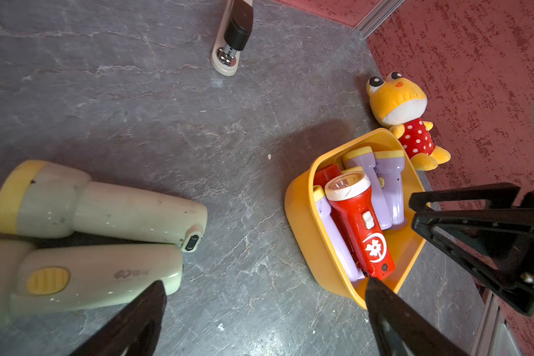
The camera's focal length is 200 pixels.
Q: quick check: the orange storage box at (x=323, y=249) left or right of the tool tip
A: right
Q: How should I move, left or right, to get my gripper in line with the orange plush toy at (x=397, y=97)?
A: right
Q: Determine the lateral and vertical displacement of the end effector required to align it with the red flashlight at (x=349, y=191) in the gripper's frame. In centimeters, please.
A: right 8.6 cm / down 2.1 cm
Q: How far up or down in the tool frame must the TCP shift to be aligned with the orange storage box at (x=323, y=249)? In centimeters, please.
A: down 6.9 cm
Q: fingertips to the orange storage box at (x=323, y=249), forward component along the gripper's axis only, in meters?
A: roughly 0.088 m
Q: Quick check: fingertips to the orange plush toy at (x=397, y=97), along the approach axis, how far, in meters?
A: roughly 0.354 m
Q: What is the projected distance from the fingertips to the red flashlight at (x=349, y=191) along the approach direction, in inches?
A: roughly 4.6 in
